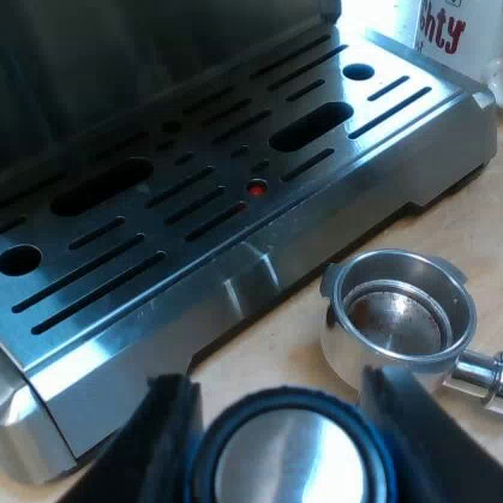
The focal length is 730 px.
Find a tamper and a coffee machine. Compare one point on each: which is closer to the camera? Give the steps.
Tamper: pixel (286, 475), depth: about 8.8 cm
Coffee machine: pixel (106, 55), depth: about 37.1 cm
Depths: 8.8 < 37.1
Closer: tamper
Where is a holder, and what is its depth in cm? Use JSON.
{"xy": [400, 325], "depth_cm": 31.5}
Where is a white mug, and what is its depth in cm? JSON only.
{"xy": [490, 19], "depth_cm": 45.6}
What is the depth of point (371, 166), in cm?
37.1
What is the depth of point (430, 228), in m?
0.418
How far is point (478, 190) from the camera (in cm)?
43.9
